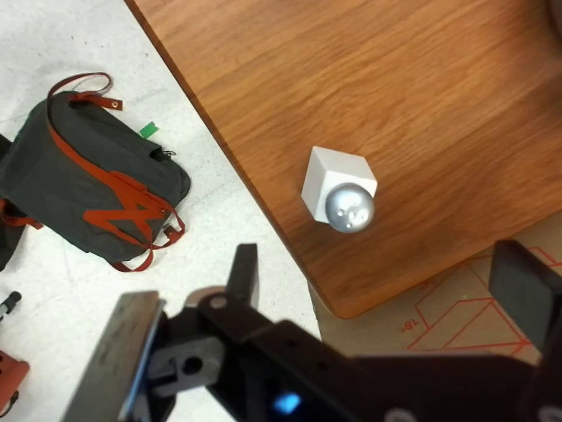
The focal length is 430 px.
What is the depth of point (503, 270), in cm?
15.3
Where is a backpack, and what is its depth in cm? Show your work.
Location: (90, 180)
Edge pixels: (29, 113), (148, 265)
Size in the image = √((148 − 29)² + (265 − 113)²) = 193 px
Actual size ≈ 41.7 cm
Distance from the camera = focal length × actual size ÷ size in the image = 430 × 41.7 ÷ 193 = 92.9 cm
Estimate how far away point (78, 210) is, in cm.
94.0
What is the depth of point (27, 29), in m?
0.906
